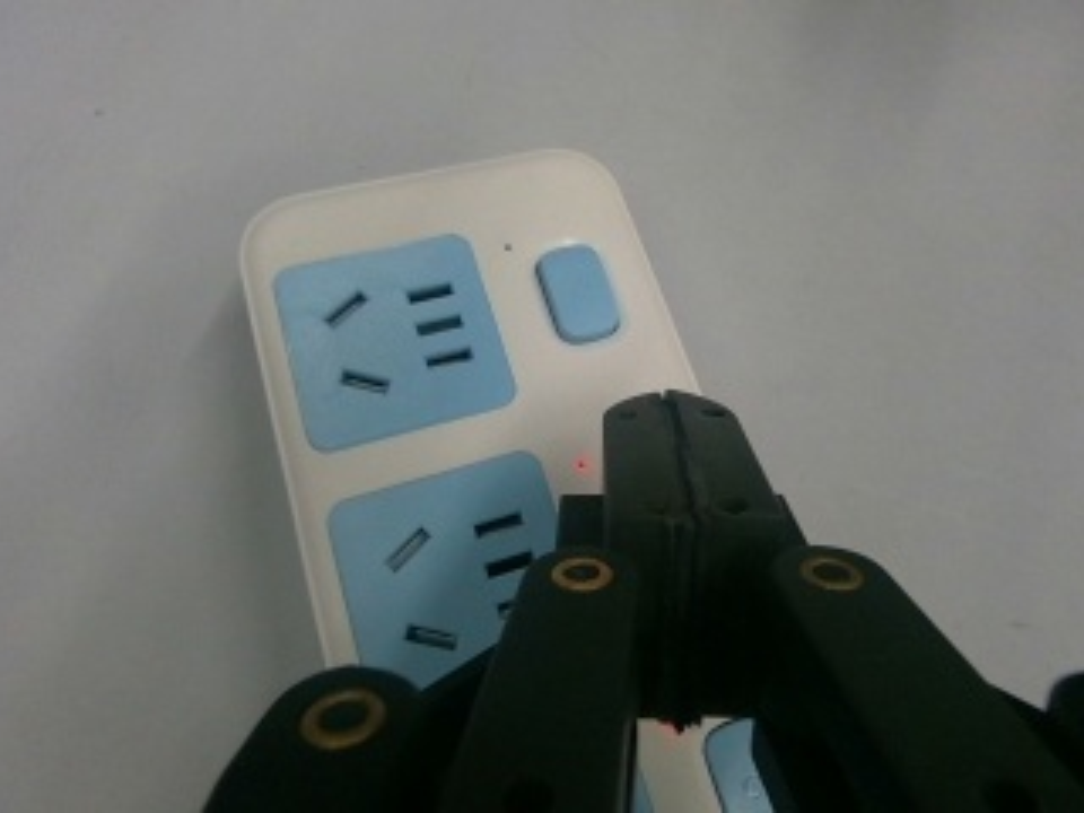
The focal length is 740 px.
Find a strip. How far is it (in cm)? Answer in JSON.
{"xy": [387, 340], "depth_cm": 12.4}
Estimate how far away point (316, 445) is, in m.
0.12
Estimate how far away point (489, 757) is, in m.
0.05
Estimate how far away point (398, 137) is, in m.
0.17
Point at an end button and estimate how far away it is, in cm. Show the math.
Position in the image: (577, 293)
Edge pixels: (547, 306), (607, 284)
Size in the image = √((607 − 547)² + (306 − 284)²) = 64 px
Real size ≈ 1.2 cm
Depth = focal length × real size ÷ size in the image = 740 × 1.2 ÷ 64 = 13.9 cm
